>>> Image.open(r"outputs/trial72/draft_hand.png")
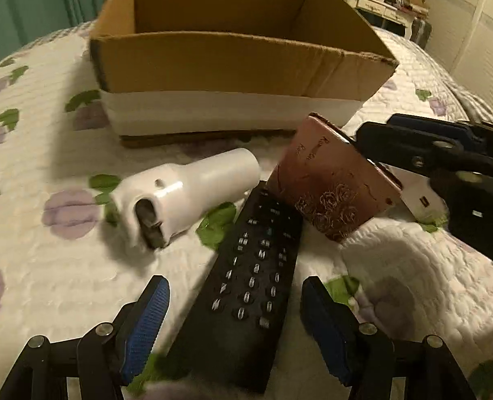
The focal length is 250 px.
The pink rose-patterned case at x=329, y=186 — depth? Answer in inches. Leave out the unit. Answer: 5.2
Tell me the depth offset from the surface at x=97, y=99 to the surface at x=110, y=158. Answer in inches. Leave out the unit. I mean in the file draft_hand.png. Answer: -1.1
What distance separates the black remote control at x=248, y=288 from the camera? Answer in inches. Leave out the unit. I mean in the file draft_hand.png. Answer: 4.4
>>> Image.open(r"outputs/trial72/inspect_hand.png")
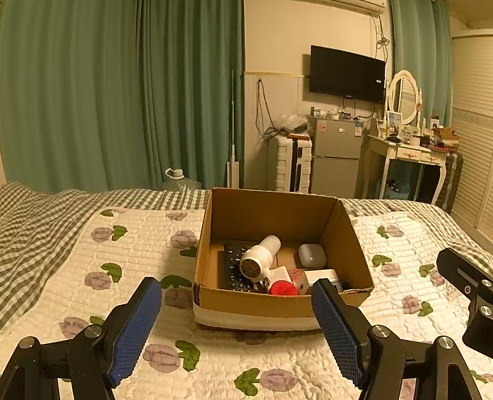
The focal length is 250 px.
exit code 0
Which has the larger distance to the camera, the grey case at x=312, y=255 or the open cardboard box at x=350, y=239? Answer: grey case
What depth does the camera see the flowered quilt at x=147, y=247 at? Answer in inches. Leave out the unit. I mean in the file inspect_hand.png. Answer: 16.4
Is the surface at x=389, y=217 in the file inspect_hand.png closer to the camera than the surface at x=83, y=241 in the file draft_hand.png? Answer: No.
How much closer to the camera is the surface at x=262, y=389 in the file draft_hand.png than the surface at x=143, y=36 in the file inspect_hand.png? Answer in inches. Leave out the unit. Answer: 66.5
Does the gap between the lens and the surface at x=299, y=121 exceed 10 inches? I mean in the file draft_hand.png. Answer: No.
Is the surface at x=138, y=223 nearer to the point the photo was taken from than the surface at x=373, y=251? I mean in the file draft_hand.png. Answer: Yes.
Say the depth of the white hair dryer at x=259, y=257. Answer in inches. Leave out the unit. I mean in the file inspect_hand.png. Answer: 13.9
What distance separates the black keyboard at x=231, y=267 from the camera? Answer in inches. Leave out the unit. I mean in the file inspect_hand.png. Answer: 14.8
